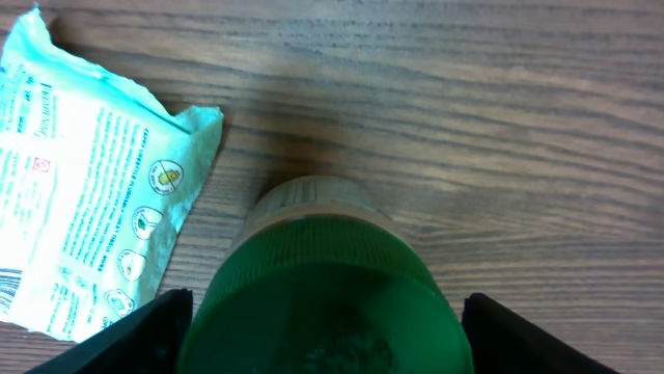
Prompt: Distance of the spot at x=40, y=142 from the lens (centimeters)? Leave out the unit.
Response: 11.5

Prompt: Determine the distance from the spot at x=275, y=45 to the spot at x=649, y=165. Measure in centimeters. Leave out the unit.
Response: 17.7

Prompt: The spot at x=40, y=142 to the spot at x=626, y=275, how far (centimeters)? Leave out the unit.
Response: 25.9

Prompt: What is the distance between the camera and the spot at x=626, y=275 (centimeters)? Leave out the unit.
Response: 16.5

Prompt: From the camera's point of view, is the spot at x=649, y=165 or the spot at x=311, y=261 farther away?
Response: spot at x=649, y=165

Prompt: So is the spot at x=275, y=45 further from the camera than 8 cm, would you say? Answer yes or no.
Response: Yes.

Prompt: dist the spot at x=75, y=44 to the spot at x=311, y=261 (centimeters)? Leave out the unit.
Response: 13.6

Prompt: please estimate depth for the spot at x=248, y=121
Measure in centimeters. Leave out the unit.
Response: 14.0

